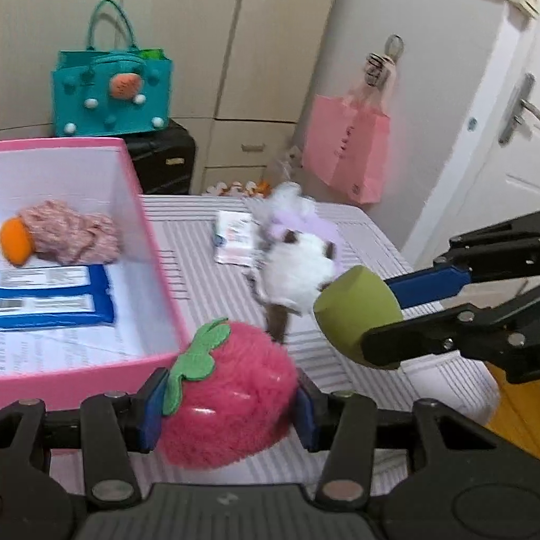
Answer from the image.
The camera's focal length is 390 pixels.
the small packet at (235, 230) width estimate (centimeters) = 5.5
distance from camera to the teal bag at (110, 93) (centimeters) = 82.4
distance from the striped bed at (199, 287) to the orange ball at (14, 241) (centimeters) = 19.8
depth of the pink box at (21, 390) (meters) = 0.175
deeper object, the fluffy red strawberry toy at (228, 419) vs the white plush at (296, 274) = white plush
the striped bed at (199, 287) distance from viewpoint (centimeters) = 40.8
